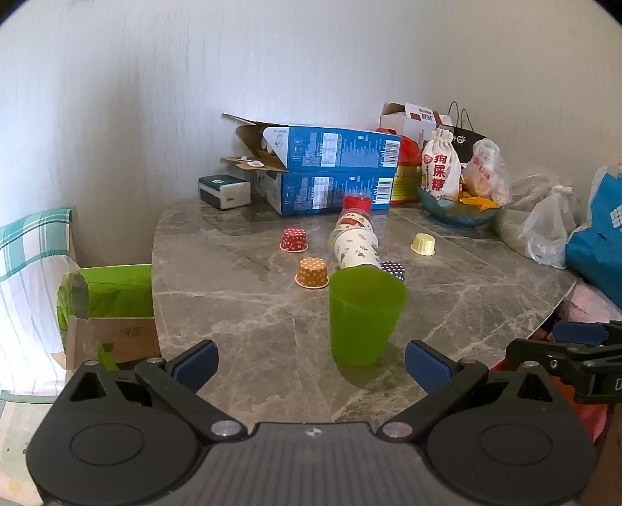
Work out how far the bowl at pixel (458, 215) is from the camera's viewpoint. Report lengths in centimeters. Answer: About 63.1 centimeters
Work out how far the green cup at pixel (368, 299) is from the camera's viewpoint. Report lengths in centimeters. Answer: About 28.0 centimeters
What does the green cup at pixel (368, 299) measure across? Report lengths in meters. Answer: About 0.063 meters
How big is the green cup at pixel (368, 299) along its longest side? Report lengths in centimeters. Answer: About 10.0 centimeters
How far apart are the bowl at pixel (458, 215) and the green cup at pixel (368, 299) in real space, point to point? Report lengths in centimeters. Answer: About 49.6 centimeters
